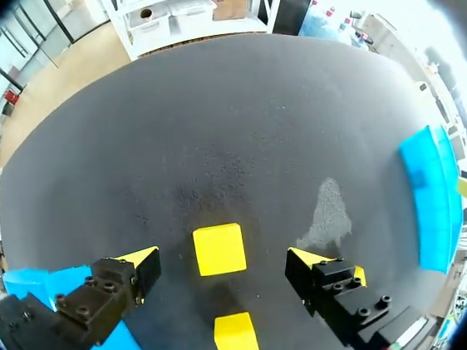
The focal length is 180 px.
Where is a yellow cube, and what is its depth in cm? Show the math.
Location: (218, 244)
Opposite edges: (196, 253), (243, 245)
Size in pixels = sqrt((243 - 196)^2 + (253 - 245)^2) = 48 px
Actual size: about 3.0 cm
Depth = focal length * actual size / size in pixels = 180 * 3.0 / 48 = 11.2 cm
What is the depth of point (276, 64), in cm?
16.6
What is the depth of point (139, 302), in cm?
7.5
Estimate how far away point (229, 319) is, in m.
0.12
